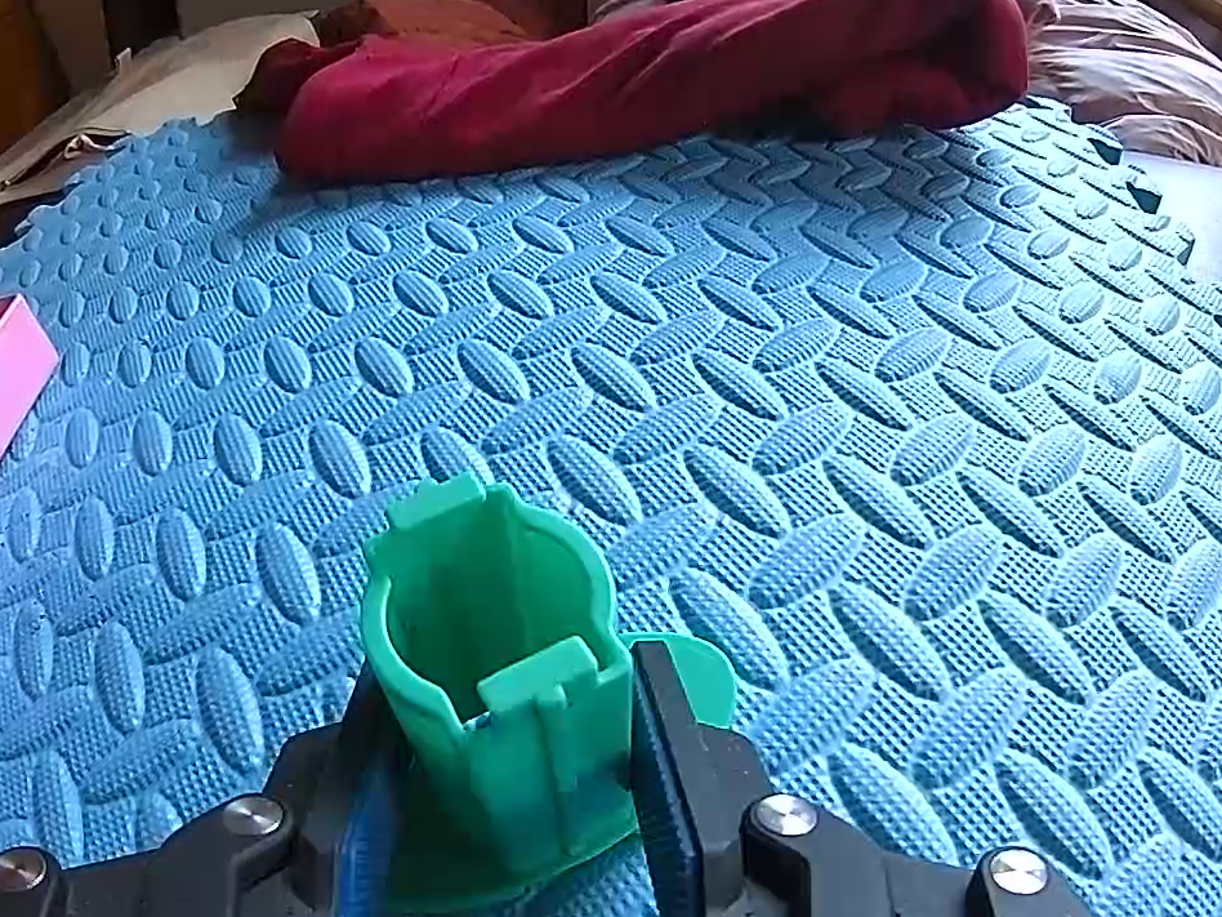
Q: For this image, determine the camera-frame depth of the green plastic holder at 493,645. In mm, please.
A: 109 millimeters
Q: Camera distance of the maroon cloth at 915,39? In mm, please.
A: 235 millimeters
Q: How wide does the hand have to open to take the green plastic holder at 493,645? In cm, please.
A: 3 centimeters
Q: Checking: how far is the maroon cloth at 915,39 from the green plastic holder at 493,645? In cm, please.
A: 27 centimeters
